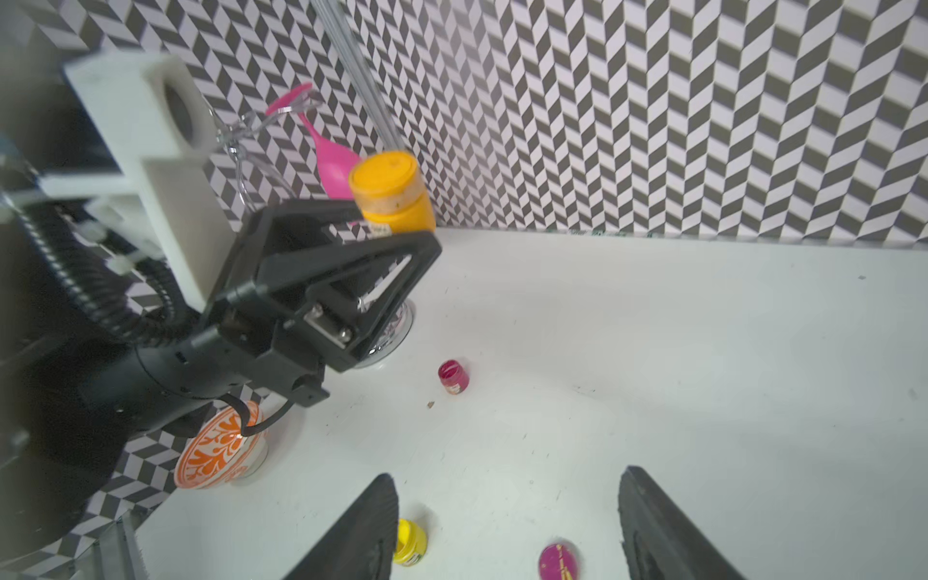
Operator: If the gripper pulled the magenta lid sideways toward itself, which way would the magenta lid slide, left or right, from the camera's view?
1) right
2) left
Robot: 2)
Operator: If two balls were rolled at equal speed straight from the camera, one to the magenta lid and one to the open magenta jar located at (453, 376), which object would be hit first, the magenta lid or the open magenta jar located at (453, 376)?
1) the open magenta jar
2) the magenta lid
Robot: 2)
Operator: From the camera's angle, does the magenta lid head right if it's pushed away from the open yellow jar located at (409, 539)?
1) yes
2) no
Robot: 1)
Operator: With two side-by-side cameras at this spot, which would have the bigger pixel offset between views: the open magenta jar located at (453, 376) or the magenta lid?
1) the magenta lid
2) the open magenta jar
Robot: 1)
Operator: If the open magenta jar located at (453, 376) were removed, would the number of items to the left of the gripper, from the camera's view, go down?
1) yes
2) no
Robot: 1)
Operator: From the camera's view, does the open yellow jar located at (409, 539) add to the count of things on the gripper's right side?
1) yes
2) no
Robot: 2)
